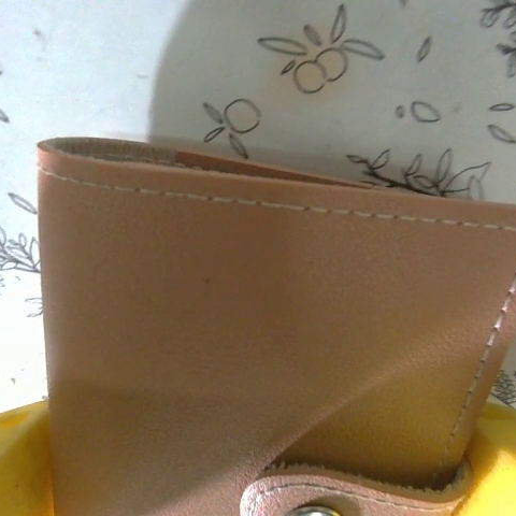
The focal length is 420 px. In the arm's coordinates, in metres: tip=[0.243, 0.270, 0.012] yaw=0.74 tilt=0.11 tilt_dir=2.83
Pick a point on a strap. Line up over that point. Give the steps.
Strap: pixel (357, 497)
Spot straight below the gripper: (247, 417)
Error right in the image ≈ 0.019 m
Error up in the image ≈ 0.006 m, after correcting for the viewing angle (in raw pixels, the point is below the landing spot)
Image right, in the arm's axes = (cos(yaw), sin(yaw)) = (cos(0.74), sin(0.74)) = (0.738, 0.674)
Image up, in the arm's axes = (-sin(yaw), cos(yaw)) = (-0.674, 0.738)
Move = error right × image right + error up × image up = 0.019 × (0.738, 0.674) + 0.006 × (-0.674, 0.738) = (0.010, 0.017) m
New position = tip + move = (0.243, 0.270) + (0.010, 0.017) = (0.253, 0.287) m
Distance to move = √(0.010² + 0.017²) = 0.01972 m
Already lined up (within 0.02 m)? 0.01972 < 0.02, so yes
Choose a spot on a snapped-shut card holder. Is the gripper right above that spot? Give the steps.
Snapped-shut card holder: pixel (261, 323)
Spot straight below the gripper: (247, 417)
Error right in the image ≈ 0.003 m
Error up in the image ≈ 0.035 m
Image right, in the arm's axes = (cos(yaw), sin(yaw)) = (cos(0.74), sin(0.74)) = (0.738, 0.674)
Image up, in the arm's axes = (-sin(yaw), cos(yaw)) = (-0.674, 0.738)
Move = error right × image right + error up × image up = 0.003 × (0.738, 0.674) + 0.035 × (-0.674, 0.738) = (-0.021, 0.028) m
New position = tip + move = (0.243, 0.270) + (-0.021, 0.028) = (0.222, 0.298) m
Distance to move = √((-0.021)² + 0.028²) = 0.035 m
Lined up (within 0.02 m)? 0.035 ≥ 0.02, so no
